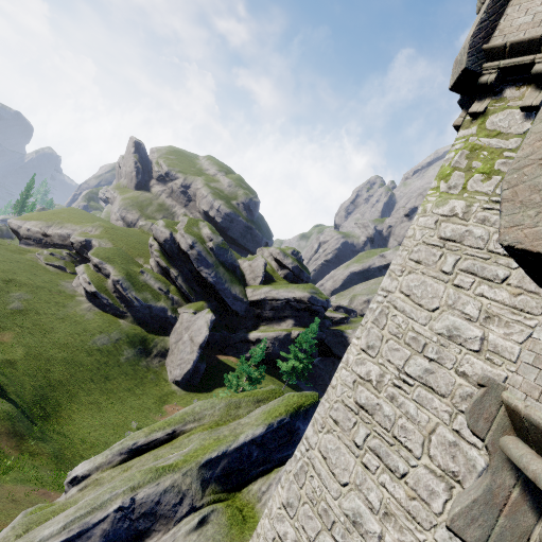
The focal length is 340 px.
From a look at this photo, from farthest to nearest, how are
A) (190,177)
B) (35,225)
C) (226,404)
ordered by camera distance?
(190,177) > (35,225) > (226,404)

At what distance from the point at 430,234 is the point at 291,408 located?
6.80m

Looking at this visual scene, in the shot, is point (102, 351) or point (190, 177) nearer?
point (102, 351)

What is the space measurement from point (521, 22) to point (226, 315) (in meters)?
48.8

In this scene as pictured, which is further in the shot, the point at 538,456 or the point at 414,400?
the point at 414,400

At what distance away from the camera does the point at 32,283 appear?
40.9 metres

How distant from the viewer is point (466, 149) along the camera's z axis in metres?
6.80

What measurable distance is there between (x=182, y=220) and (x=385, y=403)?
159 ft

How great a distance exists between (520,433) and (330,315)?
52.2 meters

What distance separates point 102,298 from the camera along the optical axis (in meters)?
43.0

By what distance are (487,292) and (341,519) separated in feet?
15.7

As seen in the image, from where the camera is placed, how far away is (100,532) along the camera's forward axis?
8295 millimetres

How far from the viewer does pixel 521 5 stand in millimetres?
6461

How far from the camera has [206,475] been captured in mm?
9199

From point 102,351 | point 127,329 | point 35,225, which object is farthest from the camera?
point 35,225

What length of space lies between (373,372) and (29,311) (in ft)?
135

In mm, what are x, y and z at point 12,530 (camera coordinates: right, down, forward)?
(-6509, 6493, 8928)

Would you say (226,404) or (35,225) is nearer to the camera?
(226,404)

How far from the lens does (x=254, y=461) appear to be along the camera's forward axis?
32.3 ft

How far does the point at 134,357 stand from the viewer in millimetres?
39938

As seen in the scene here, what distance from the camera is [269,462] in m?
10.1

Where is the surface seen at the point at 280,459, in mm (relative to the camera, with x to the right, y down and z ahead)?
(275, 5504, 10304)

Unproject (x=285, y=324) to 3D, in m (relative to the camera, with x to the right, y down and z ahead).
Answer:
(2.05, 7.24, 47.87)
